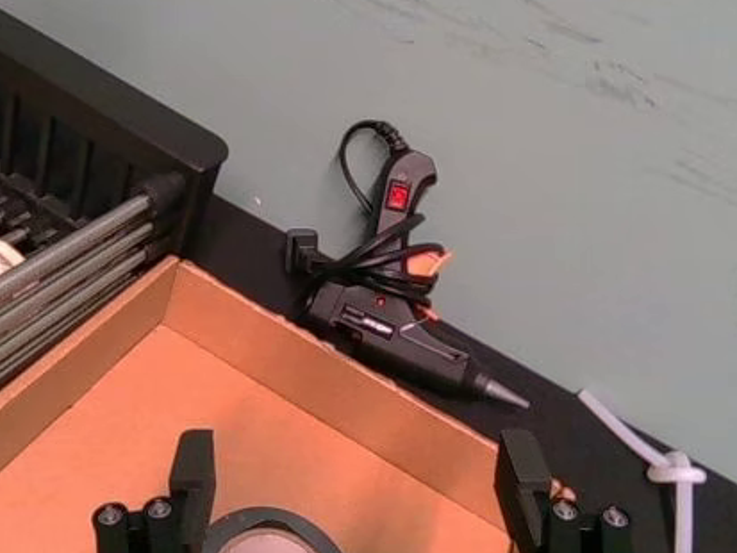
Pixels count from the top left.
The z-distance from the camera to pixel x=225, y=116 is 40.8 centimeters.
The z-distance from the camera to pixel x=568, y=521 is 16.0 centimeters.
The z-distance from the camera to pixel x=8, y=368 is 24.6 centimeters.
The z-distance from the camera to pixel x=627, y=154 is 33.7 centimeters.
